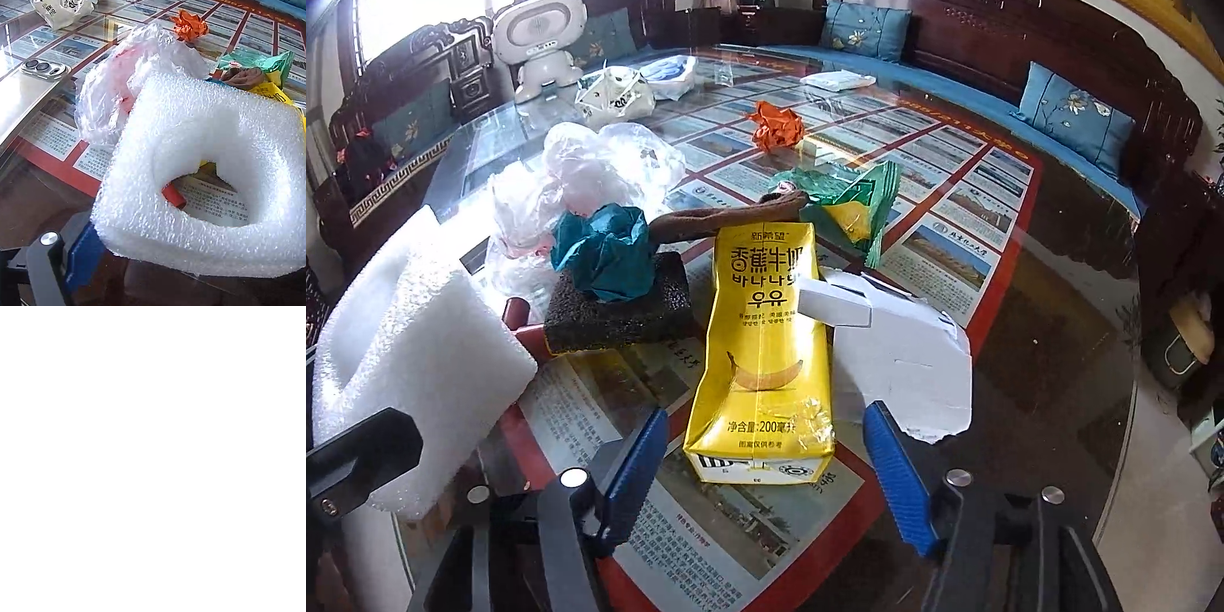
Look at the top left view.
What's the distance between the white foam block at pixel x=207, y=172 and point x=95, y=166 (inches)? 3.8
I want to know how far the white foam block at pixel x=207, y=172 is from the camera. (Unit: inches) 8.4
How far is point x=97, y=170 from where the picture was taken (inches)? 8.1
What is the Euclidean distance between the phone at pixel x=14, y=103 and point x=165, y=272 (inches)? 8.3
